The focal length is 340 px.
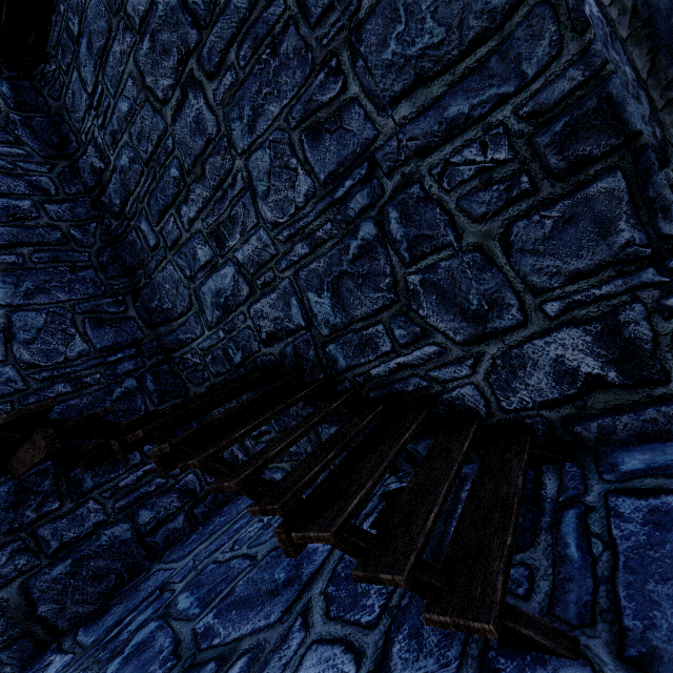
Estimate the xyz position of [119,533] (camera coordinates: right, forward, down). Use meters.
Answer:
(-2.78, 4.30, 2.52)

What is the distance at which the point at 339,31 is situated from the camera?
2732 millimetres

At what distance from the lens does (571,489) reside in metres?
2.24

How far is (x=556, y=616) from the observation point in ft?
5.06

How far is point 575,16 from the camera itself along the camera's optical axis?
6.10 feet

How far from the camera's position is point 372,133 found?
280 cm

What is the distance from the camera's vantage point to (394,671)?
5.41 ft

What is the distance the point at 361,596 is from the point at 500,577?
106 cm

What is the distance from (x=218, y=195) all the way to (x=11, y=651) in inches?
206

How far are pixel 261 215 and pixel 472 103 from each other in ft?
7.40

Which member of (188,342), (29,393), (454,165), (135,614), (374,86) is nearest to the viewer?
(454,165)

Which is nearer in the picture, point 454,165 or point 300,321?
point 454,165

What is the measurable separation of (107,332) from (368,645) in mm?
5115

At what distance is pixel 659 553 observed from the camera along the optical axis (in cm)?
159

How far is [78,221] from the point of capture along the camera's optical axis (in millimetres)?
5301

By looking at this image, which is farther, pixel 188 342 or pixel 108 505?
pixel 188 342

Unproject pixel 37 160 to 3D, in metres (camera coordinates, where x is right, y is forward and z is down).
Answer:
(-4.62, 5.19, -2.72)

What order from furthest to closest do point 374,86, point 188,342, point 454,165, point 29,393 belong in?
point 188,342
point 29,393
point 374,86
point 454,165

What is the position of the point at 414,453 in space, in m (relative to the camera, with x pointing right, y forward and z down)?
(0.80, 3.43, 1.19)

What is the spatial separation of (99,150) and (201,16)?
286 centimetres

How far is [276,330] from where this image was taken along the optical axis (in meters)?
4.07

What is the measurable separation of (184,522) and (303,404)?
2.68 meters
